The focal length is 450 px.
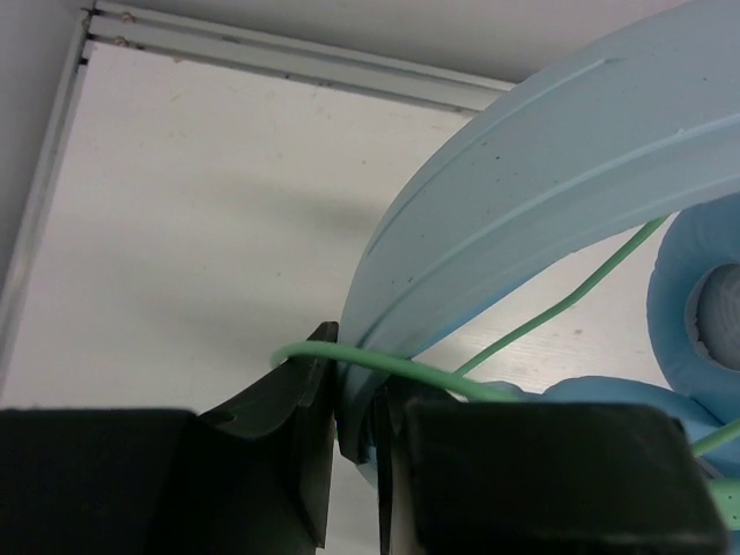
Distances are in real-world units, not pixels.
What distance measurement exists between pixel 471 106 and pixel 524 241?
1.539ft

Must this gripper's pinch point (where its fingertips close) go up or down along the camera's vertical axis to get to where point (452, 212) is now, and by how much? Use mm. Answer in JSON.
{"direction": "up", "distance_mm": 30}

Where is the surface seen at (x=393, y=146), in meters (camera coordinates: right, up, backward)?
(0.029, 0.140, -0.479)

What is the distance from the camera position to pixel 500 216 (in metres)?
0.08

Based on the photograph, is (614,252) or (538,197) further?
(614,252)

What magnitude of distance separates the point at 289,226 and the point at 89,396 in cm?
26.3

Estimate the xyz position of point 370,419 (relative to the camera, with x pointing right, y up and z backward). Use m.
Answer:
(0.001, -0.034, -0.109)

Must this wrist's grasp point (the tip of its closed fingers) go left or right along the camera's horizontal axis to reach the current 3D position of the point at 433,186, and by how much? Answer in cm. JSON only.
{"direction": "right", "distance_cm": 2.0}

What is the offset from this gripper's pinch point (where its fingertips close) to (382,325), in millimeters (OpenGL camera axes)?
(9, 6, 52)

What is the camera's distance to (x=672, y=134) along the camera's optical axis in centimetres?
6.7

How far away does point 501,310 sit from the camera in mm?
463

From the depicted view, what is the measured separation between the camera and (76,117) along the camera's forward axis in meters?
0.47

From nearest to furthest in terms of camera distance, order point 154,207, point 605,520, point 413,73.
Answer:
point 605,520, point 154,207, point 413,73

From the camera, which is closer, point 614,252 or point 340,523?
point 340,523

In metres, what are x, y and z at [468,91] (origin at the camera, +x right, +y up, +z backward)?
(0.116, 0.210, -0.504)

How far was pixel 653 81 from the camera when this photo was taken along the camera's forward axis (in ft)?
0.24

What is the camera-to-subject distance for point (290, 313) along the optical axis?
1.503ft

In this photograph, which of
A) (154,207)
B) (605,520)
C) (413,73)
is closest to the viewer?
(605,520)

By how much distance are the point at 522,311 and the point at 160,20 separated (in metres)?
0.51

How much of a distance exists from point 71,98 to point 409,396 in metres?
0.57

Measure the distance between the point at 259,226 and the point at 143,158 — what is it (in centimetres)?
14.2

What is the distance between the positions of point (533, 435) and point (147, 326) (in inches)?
19.05

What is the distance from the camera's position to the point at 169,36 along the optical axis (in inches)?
19.90

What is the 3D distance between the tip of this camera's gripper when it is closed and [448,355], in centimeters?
32.5

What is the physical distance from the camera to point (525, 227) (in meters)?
0.08

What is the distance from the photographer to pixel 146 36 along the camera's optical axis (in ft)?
1.66

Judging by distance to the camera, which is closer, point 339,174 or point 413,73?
point 339,174
